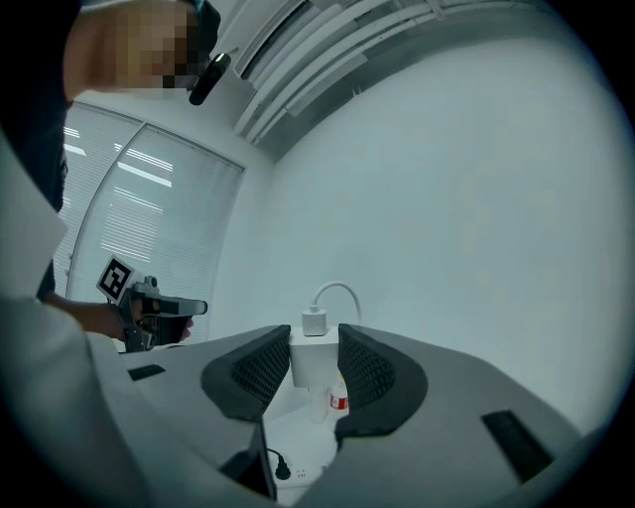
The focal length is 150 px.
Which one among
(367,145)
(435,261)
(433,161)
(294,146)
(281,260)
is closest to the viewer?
(435,261)

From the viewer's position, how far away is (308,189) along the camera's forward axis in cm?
91.7

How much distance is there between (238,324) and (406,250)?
50.43 inches

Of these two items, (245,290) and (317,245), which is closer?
(317,245)

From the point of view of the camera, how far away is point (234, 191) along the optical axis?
4.067 ft

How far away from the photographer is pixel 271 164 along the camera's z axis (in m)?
1.528

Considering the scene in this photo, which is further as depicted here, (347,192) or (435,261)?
(347,192)

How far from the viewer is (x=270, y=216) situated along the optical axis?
119.5 centimetres

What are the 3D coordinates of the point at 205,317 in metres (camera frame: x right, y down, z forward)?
(-0.859, 0.505, 0.939)

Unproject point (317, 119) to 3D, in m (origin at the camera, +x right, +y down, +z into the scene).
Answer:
(0.000, -1.281, 1.170)

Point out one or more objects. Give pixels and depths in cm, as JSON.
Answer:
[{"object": "charger", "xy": [314, 358], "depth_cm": 9.9}]

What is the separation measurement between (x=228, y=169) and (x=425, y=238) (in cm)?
162.8

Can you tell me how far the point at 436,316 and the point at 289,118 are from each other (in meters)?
2.181

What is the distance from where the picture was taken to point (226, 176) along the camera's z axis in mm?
1198

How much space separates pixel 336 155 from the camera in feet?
2.629

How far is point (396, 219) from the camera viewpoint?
0.475 m

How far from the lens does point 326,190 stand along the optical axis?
2.569ft

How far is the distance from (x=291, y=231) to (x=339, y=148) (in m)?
0.599
